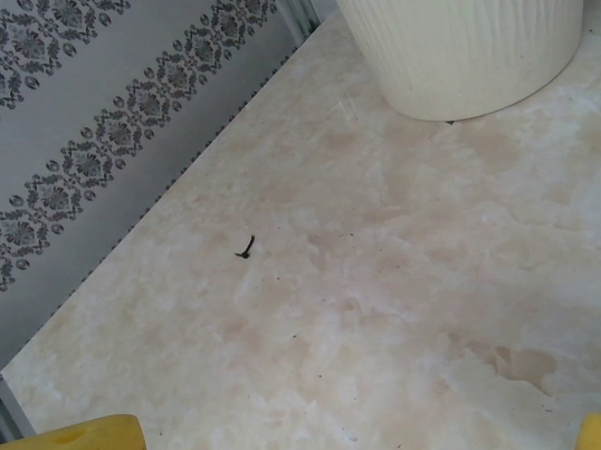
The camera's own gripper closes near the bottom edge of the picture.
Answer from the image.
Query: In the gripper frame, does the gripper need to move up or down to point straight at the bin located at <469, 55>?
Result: up
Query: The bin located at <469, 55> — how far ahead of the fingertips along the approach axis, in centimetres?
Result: about 35.8 centimetres
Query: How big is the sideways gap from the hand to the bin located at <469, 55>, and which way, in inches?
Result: right: 3.9 inches
